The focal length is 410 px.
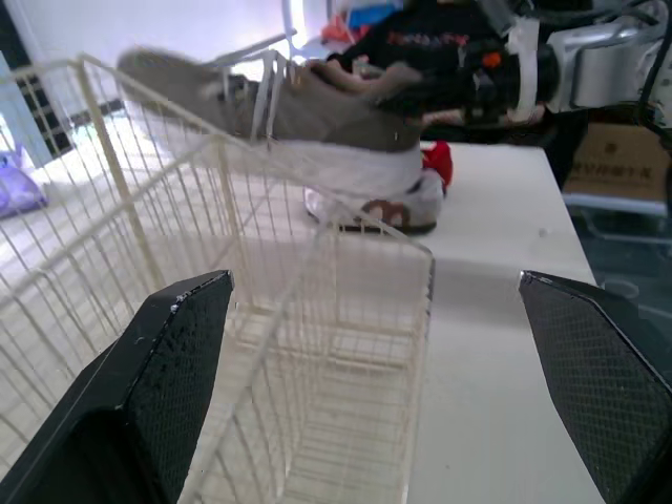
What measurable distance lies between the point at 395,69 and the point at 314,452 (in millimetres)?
277

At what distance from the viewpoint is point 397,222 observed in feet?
1.465

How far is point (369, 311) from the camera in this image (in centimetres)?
36.4

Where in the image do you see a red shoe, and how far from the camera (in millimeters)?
[439,164], 506 millimeters

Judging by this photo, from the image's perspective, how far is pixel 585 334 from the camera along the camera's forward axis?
0.074 metres

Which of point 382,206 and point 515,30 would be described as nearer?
point 515,30

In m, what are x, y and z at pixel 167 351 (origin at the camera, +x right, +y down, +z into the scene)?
(-0.028, 0.016, 0.067)

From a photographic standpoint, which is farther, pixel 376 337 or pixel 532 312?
pixel 376 337

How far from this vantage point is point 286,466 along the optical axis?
25.6 cm

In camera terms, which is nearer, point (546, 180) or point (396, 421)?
point (396, 421)

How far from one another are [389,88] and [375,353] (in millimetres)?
206

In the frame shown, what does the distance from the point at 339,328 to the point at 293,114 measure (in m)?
0.177

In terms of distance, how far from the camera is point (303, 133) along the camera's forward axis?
32.5 centimetres

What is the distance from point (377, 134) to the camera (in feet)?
1.067

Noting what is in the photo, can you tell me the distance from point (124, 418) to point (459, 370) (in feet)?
0.970

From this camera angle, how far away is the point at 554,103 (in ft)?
1.076

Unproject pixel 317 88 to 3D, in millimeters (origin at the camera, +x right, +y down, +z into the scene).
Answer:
(-16, -126, 316)

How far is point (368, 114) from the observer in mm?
320
